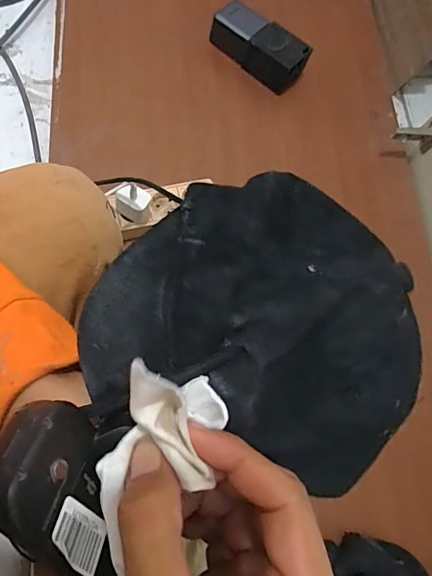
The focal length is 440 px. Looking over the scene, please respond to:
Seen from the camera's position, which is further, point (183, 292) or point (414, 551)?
point (414, 551)

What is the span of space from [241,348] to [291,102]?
64.3 cm

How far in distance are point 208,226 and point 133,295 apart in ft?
0.138

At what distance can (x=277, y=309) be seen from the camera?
19.7 centimetres

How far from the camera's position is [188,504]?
7.95 inches

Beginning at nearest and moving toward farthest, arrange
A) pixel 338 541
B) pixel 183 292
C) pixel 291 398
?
1. pixel 183 292
2. pixel 291 398
3. pixel 338 541

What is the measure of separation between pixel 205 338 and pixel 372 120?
679 millimetres

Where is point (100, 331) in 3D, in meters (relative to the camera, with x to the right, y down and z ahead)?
(-0.050, 0.018, 0.181)

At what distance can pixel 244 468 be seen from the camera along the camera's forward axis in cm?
17.3

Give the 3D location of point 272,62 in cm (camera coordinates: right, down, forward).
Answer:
(7.5, -35.1, 71.0)

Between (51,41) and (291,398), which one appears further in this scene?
(51,41)

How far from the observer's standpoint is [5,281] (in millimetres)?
229

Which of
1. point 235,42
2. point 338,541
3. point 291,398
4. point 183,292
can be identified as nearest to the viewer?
point 183,292

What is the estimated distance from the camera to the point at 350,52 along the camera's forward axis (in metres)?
0.770

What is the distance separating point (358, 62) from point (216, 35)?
0.769ft

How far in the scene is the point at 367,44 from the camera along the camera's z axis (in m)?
0.780

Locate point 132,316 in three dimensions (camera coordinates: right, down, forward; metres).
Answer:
(-0.037, 0.012, 0.183)

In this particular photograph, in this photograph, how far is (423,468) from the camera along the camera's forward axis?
624 millimetres

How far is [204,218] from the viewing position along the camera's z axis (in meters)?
0.187

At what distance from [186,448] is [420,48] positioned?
84.6 cm

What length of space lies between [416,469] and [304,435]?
0.472 meters

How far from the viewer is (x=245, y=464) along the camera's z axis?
6.83 inches

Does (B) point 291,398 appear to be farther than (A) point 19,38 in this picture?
No
